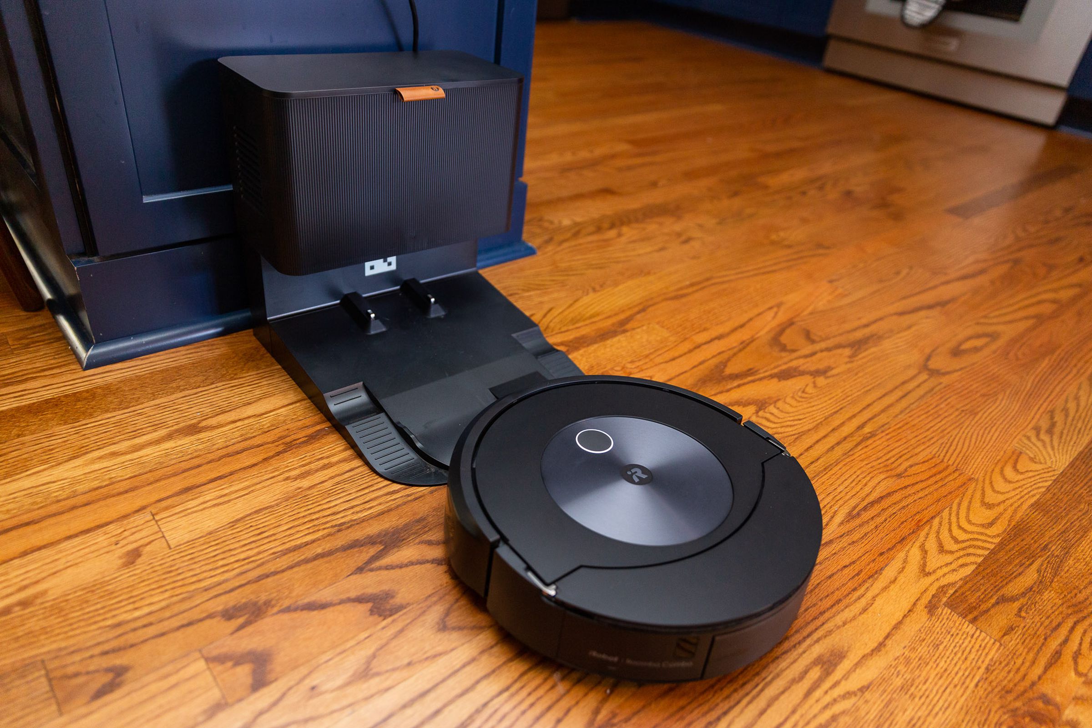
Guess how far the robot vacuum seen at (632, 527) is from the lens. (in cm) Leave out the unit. 89.9
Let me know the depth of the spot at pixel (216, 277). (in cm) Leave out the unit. 127.8
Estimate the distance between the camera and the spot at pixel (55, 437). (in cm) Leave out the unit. 109.4
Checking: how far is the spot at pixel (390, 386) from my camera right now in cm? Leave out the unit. 116.2
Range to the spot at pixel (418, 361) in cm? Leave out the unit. 121.0
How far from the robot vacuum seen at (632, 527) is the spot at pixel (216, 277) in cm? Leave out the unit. 67.3
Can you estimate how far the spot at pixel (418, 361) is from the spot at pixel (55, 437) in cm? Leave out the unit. 40.5
